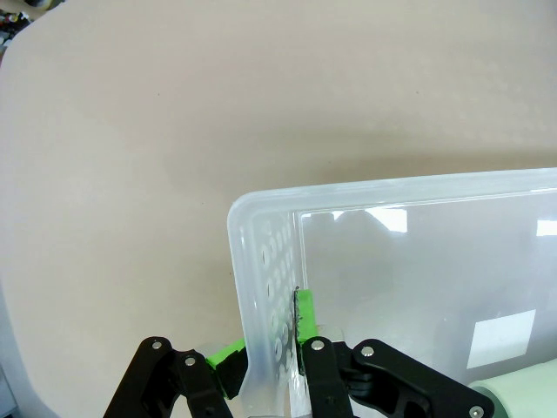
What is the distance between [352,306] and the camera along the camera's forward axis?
19.1 cm

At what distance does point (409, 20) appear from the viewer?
181mm

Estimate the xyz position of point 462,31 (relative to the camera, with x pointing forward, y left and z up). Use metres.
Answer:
(0.175, -0.141, 0.136)

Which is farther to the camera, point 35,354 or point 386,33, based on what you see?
point 35,354

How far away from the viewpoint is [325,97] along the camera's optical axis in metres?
0.20

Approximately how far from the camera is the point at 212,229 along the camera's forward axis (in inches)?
8.59

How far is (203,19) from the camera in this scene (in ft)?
0.68

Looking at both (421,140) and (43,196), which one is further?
(43,196)

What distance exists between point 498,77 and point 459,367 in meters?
0.21

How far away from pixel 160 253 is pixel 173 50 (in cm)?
15.6

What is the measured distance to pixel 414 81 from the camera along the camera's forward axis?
186 mm

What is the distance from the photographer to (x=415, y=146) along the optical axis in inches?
7.48

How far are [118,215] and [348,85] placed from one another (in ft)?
0.64

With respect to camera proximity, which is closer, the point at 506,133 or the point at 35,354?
the point at 506,133

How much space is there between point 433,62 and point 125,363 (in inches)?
13.83

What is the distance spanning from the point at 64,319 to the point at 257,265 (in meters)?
0.26

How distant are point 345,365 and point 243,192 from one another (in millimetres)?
139

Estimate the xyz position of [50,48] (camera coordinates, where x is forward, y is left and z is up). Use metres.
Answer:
(0.234, 0.226, 0.172)

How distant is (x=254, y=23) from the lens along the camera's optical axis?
20.0cm

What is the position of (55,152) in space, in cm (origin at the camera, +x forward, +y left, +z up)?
(23.9, 19.9, 5.8)

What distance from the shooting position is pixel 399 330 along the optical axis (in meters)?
0.19
